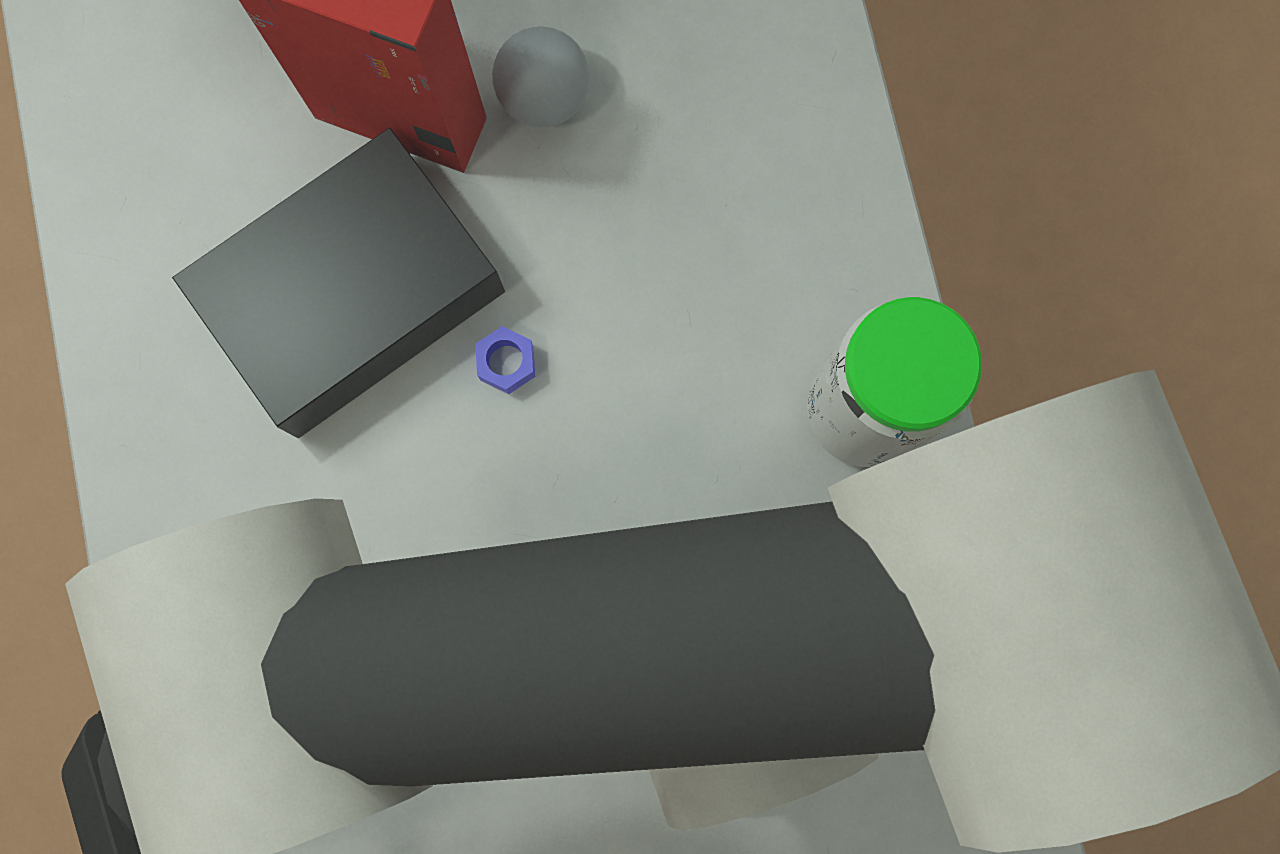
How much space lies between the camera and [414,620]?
16.31 inches

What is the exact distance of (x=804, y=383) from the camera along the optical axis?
76.3 cm

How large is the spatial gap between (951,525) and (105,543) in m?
0.562

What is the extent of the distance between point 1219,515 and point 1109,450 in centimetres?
130.8

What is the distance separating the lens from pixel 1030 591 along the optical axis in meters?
0.338

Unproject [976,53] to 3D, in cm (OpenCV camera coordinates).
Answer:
(41.5, -46.0, 160.7)

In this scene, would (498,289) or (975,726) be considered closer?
(975,726)

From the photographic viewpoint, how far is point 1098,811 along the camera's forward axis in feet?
1.089

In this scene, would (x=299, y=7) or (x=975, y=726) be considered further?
(x=299, y=7)

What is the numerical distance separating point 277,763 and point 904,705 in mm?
201

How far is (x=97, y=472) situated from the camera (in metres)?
0.755

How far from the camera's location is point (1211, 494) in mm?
1527

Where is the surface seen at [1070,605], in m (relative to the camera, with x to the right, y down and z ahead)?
(0.110, 0.046, 0.334)

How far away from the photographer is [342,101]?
73.2 centimetres

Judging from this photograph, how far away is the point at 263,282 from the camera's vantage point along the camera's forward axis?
28.48 inches

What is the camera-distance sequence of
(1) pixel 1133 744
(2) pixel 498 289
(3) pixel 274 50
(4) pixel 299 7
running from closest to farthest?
(1) pixel 1133 744
(4) pixel 299 7
(3) pixel 274 50
(2) pixel 498 289

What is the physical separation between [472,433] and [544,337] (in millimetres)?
70
